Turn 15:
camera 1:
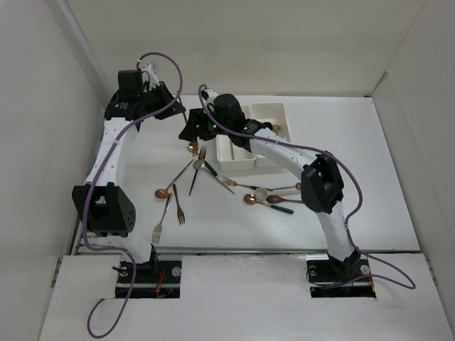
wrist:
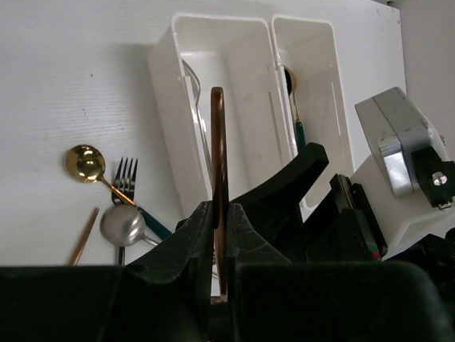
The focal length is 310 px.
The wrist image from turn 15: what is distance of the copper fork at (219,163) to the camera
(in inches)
Roughly 5.3 in from the viewpoint.
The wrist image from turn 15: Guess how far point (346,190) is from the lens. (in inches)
Approximately 7.8 in.
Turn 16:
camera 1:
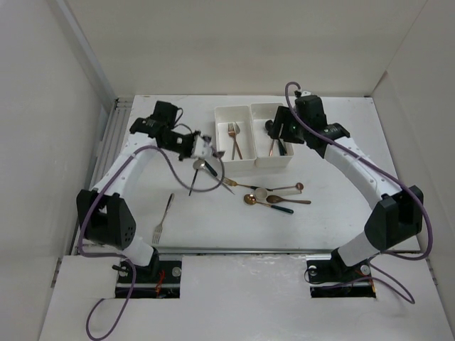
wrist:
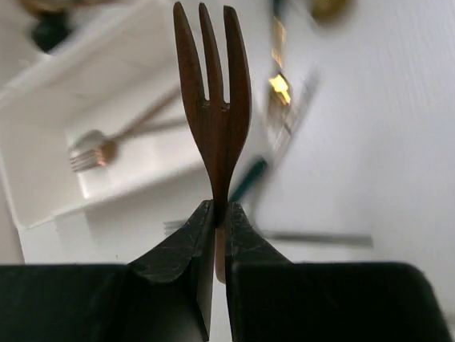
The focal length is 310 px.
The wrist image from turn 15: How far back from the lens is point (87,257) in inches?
The depth is 14.2 in.
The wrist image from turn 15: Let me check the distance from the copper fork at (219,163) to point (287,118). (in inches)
Roughly 11.8 in in a straight line.
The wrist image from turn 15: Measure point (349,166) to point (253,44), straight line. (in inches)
Approximately 9.7 in.
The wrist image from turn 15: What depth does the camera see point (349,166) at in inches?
Approximately 20.0 in.
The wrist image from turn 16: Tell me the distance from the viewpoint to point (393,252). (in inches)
It's roughly 11.1 in from the lens.
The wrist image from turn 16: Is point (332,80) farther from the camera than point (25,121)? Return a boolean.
False
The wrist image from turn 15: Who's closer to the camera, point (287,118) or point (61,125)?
Point (61,125) is the nearer one.
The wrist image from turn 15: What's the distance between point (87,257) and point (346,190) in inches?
Approximately 11.8 in.
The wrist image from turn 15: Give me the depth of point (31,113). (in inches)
I'd estimate 13.0 in.
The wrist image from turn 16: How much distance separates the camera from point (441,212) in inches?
Looks like 10.4 in.
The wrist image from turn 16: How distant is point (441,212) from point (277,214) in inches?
Just about 5.7 in.
